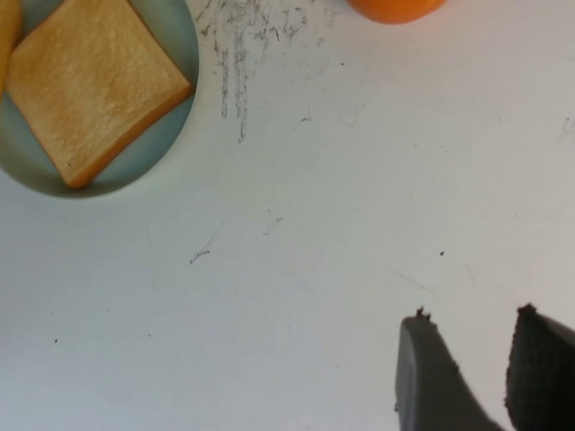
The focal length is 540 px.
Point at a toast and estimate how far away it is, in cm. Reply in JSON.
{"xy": [97, 82], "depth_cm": 38.7}
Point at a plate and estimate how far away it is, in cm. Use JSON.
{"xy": [17, 153], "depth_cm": 41.9}
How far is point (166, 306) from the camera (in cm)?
39.4
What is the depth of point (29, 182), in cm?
40.3
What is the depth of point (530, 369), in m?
0.099
